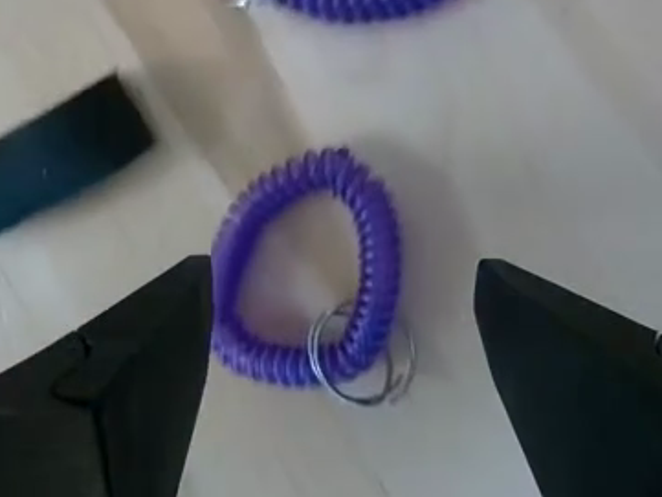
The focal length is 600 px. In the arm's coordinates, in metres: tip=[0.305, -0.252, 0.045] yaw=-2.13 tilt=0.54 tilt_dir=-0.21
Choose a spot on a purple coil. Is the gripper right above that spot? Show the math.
Purple coil: pixel (318, 173)
Where the gripper would land: (353, 292)
Offset right in the picture: about -0.007 m
Offset up in the picture: about 0.026 m
Picture right, in the arm's axes = (cos(yaw), sin(yaw)) = (cos(-2.13), sin(-2.13)) = (-0.531, -0.848)
Picture up, in the arm's axes = (-sin(yaw), cos(yaw)) = (0.848, -0.531)
Move = offset right * picture right + offset up * picture up = -0.007 * (-0.531, -0.848) + 0.026 * (0.848, -0.531) = (0.026, -0.008) m
Goal = tip + move = (0.305, -0.252) + (0.026, -0.008) = (0.331, -0.260) m
Distance to move = sqrt(0.026^2 + (-0.008)^2) = 0.027 m
Lined up (within 0.02 m)? 0.027 >= 0.02, so no
